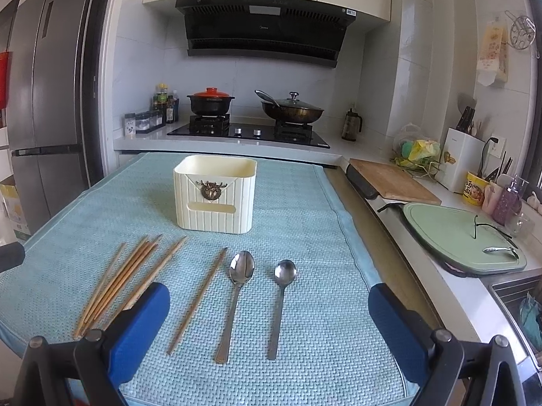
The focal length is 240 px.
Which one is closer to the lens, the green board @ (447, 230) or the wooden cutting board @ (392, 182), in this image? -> The green board is closest.
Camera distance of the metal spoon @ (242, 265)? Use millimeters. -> 385 millimeters from the camera.
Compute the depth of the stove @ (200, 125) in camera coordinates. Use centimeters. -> Estimated at 112.6 centimeters.
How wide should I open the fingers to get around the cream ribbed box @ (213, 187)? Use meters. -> I'd say 0.156 meters.
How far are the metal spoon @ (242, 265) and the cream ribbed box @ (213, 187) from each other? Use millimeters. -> ~156 millimeters
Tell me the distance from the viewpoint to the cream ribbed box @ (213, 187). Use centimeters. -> Close to 44.0 centimeters.
